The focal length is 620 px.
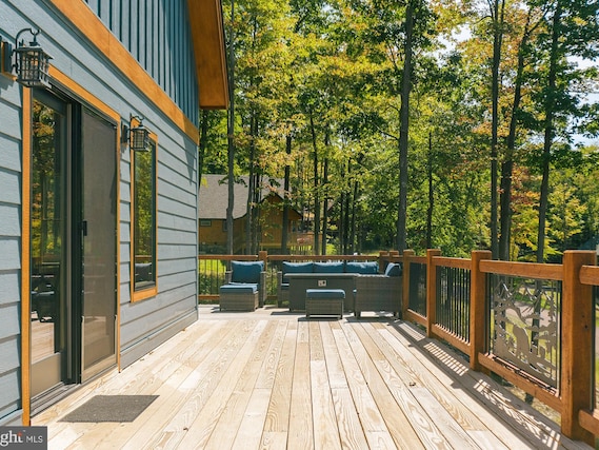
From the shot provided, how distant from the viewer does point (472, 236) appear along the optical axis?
26.6 m

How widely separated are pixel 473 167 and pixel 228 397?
15.7 meters

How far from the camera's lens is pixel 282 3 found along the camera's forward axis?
16.7 metres

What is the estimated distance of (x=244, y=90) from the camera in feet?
56.3

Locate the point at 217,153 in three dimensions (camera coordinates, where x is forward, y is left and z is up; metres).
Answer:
(21.73, 2.87, 2.50)

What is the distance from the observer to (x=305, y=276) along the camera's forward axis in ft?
35.3

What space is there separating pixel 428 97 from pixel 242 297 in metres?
11.9

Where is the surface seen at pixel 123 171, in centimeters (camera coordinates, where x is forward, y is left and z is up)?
(585, 165, 50)

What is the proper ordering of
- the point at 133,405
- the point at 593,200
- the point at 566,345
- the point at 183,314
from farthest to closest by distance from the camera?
1. the point at 593,200
2. the point at 183,314
3. the point at 133,405
4. the point at 566,345

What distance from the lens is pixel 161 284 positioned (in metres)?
7.34

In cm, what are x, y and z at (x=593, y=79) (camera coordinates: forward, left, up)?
(1680, -803, 397)

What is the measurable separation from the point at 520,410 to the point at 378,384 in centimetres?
122

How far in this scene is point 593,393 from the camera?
3.52 metres

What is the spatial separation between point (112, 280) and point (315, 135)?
1807 centimetres

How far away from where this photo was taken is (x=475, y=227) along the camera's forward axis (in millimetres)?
26637

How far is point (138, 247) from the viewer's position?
6.36 meters

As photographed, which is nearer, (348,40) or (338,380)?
(338,380)

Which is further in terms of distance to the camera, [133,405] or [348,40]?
[348,40]

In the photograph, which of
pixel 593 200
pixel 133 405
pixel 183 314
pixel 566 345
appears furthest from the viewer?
pixel 593 200

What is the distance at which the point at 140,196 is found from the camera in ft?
21.1

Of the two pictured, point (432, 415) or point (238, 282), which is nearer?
point (432, 415)

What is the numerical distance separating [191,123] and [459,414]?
6421 millimetres

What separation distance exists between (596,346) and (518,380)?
101 cm
